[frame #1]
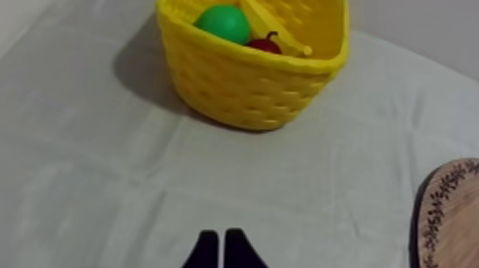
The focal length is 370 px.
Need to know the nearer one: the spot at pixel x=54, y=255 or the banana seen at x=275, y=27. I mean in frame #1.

The spot at pixel x=54, y=255

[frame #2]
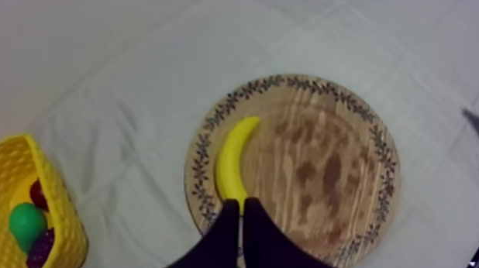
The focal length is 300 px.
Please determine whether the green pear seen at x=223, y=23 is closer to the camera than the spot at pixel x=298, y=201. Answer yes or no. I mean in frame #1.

No

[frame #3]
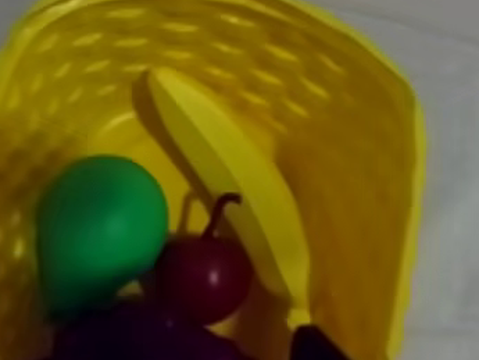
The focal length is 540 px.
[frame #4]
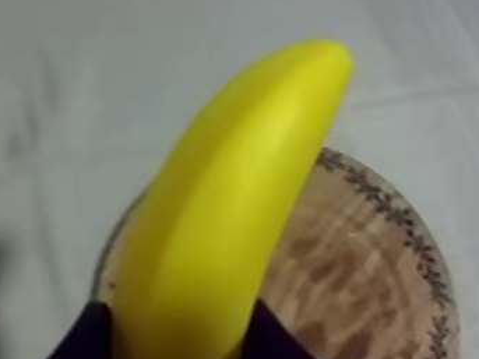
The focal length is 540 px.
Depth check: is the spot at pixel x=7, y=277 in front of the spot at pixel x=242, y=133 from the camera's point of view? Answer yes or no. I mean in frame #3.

Yes

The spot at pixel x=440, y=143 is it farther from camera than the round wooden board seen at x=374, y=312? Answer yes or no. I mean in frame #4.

Yes

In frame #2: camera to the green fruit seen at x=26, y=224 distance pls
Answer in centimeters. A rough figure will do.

~38cm

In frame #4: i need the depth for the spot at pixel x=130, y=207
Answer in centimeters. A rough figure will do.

~44cm

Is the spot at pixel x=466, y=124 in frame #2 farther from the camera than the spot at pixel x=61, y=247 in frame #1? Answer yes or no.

Yes

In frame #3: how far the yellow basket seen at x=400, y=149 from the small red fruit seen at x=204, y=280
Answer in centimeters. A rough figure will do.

~11cm

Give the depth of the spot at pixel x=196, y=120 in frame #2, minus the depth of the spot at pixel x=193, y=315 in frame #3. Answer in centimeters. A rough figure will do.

24cm

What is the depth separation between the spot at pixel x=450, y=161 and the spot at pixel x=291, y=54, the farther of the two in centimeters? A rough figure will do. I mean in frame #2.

~12cm

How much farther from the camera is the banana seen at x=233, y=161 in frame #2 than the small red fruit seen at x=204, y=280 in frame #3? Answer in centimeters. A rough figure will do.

18cm

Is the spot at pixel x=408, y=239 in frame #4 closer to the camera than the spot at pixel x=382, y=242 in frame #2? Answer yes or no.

No

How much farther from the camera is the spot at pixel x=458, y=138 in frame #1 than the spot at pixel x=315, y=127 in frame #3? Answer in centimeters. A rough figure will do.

15cm

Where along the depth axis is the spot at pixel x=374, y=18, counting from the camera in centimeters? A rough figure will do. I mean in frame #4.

~59cm

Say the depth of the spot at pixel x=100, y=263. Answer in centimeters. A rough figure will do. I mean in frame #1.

~27cm

